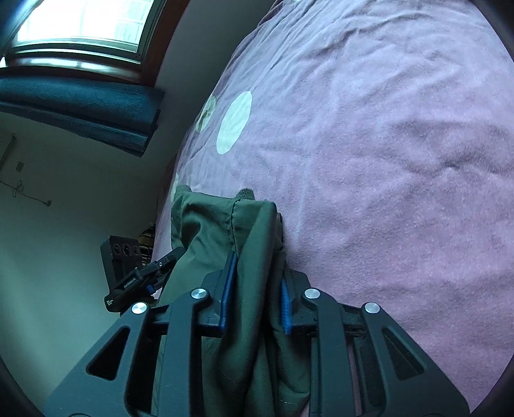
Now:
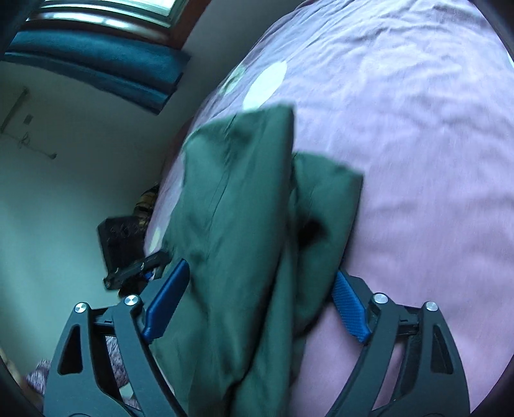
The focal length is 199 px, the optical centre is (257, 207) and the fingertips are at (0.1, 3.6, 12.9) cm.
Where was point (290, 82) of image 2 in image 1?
[257, 116]
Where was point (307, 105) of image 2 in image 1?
[277, 147]
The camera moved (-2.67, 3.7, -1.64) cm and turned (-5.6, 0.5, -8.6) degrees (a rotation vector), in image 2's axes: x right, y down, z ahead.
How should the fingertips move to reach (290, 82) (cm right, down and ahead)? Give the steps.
In image 1: (257, 116)
Lens distortion: too large to triangulate
Depth by eye: about 20.7 cm
Right of the camera: about 4.1 cm
Down from the camera: about -15.5 cm
From the fingertips = (right, down, depth) - fingertips = (4.1, -15.5, 20.7) - (0.1, 3.6, 12.9) = (4.0, -19.1, 7.8) cm
Is that point where the fingertips would close? no
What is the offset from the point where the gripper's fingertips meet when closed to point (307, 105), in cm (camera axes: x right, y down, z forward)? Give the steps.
In image 1: (277, 147)
Lens distortion: too large to triangulate
Depth by eye: about 17.1 cm
Right of the camera: about 4.9 cm
Down from the camera: about -10.0 cm
From the fingertips = (right, down, depth) - fingertips = (4.9, -10.0, 17.1) - (0.1, 3.6, 12.9) = (4.8, -13.6, 4.2) cm
Is that point where the fingertips would close? no
